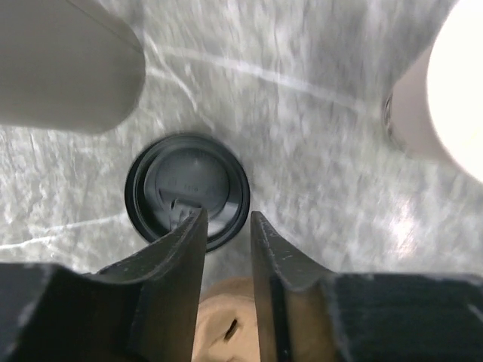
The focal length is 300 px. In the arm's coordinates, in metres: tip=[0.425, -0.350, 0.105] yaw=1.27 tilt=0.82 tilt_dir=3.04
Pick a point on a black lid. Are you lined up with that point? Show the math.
Black lid: pixel (185, 173)
Going straight down, the gripper lands at: (258, 196)
Offset right in the image ≈ -0.055 m
Offset up in the image ≈ 0.019 m
Image right, in the arm's axes = (cos(yaw), sin(yaw)) = (cos(1.27), sin(1.27)) = (0.296, 0.955)
Image up, in the arm's axes = (-sin(yaw), cos(yaw)) = (-0.955, 0.296)
Move = offset right · image right + offset up · image up = -0.055 · (0.296, 0.955) + 0.019 · (-0.955, 0.296) = (-0.034, -0.047) m
New position = tip + move = (0.425, -0.350) + (-0.034, -0.047) = (0.391, -0.397) m
Distance to move = √((-0.034)² + (-0.047)²) = 0.058 m
Lined up (within 0.02 m)? 0.058 ≥ 0.02, so no
